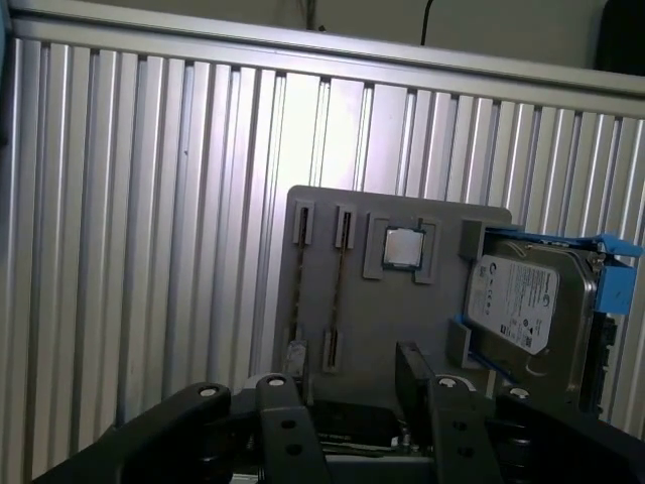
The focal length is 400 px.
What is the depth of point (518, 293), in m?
0.283
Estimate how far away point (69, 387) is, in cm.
36.2
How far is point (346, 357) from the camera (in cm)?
36.4
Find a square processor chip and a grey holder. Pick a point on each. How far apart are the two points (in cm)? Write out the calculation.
Square processor chip: at (403, 248), depth ≈ 34.7 cm
Grey holder: at (329, 201), depth ≈ 35.0 cm
Difference in the image plane ≈ 7.7 cm
Depth difference = 35.0 - 34.7 = 0.3 cm
Distance = √(difference in the image plane² + depth difference²) = √(7.7² + 0.3²) = 7.7 cm
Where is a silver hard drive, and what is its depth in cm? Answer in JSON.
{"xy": [524, 313], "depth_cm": 27.5}
